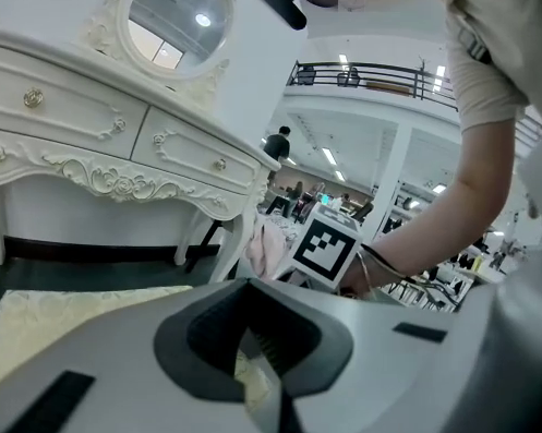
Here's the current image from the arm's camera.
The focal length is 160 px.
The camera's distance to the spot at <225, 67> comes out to 58 centimeters.
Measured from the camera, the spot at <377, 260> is 19 centimeters away.
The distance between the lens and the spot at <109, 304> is 16 centimeters.
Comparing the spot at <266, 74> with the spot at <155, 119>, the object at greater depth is the spot at <266, 74>.
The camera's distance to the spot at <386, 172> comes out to 209 centimeters.
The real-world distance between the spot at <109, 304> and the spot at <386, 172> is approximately 277 centimeters.
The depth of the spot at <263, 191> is 63 centimeters.
